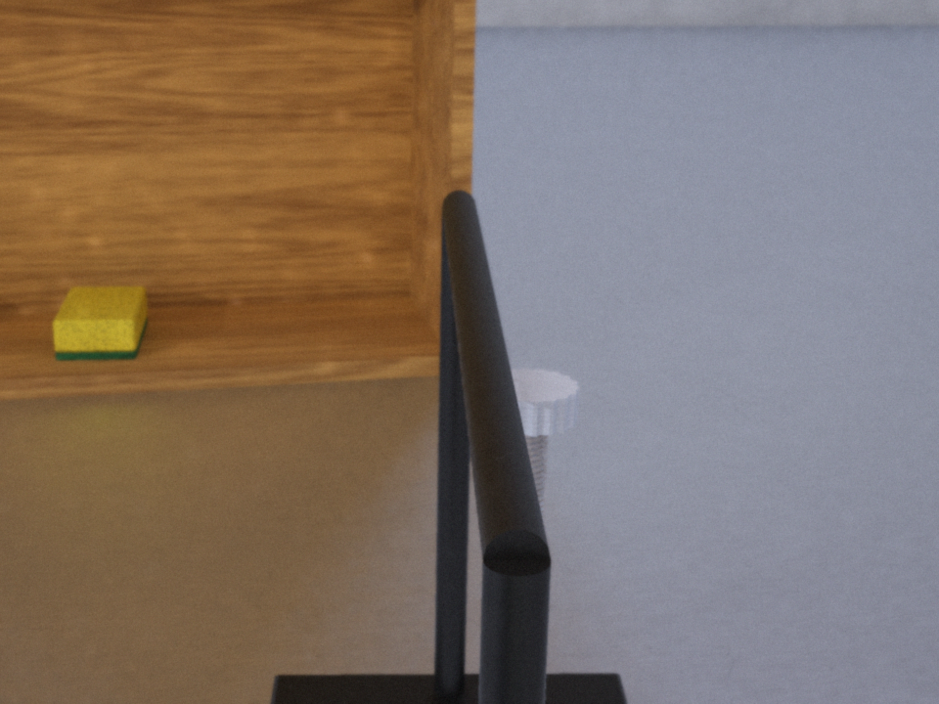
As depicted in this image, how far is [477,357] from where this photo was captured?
15.62 inches

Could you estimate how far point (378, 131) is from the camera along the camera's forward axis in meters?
1.18

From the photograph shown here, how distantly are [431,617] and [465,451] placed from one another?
0.16 metres

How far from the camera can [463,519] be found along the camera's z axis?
2.066 ft

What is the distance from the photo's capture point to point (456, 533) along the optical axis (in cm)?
63.0

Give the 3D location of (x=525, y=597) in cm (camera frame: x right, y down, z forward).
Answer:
(1.1, 4.9, 29.3)

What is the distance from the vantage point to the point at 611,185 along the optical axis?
173.3cm

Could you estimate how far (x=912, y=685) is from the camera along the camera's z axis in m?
0.70

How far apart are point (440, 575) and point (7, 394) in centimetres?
50.0

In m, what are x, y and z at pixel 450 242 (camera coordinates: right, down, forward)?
(-0.007, -0.039, 0.523)

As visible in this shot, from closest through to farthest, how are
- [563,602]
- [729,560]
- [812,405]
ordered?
[563,602], [729,560], [812,405]

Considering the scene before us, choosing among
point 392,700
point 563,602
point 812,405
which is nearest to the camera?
point 392,700

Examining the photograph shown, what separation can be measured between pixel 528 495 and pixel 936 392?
2.747ft

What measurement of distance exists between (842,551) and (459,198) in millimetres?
377

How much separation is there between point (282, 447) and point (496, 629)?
2.206 ft

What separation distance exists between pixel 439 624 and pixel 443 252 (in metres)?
0.17

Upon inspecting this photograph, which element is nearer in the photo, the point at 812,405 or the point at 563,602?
the point at 563,602

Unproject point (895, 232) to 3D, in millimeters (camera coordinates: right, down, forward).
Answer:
(450, -127, 1545)

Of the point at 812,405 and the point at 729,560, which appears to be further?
the point at 812,405

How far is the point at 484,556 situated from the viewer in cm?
29.7

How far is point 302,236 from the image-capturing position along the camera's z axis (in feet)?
3.91

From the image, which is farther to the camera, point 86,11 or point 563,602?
point 86,11

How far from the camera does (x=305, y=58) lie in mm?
1147
